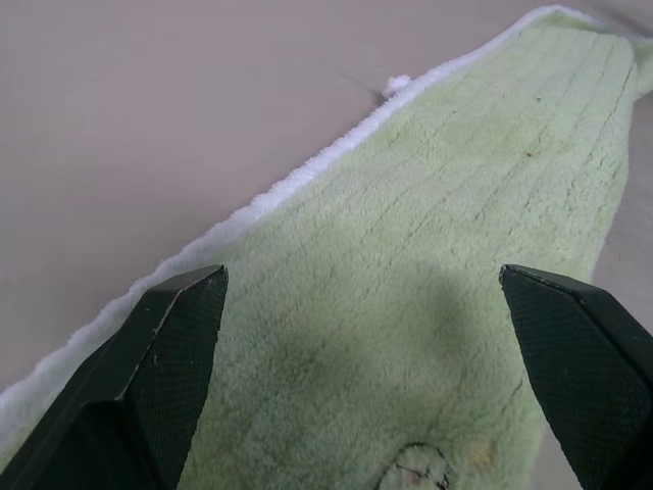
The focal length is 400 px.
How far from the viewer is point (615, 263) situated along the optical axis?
0.148 meters

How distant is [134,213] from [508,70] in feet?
0.667

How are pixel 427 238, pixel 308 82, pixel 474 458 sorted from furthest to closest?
pixel 308 82 > pixel 427 238 > pixel 474 458

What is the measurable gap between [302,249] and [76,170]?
3.33 inches

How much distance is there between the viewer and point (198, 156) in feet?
0.483

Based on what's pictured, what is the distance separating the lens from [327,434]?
0.311ft

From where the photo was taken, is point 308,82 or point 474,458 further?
point 308,82

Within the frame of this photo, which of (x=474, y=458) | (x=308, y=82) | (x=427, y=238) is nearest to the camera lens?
(x=474, y=458)

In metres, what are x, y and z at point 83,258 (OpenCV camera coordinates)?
(-0.072, 0.004, 0.118)

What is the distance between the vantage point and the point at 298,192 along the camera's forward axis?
0.138m

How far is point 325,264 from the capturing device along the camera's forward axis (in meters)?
0.121

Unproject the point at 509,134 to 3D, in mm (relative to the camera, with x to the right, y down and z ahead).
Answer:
(81, -50, 177)

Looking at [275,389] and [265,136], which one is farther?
[265,136]

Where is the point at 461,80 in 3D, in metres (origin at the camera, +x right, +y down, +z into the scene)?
(0.068, -0.085, 0.202)

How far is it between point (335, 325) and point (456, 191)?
73 mm

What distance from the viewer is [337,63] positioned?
0.665 ft

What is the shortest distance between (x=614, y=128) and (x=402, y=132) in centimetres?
10.8

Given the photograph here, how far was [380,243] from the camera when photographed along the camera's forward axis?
128 millimetres

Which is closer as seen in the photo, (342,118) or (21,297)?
(21,297)

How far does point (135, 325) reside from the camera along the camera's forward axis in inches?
2.61

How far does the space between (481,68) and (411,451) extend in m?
0.199

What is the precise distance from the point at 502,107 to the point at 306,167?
10.7cm

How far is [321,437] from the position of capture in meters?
0.094
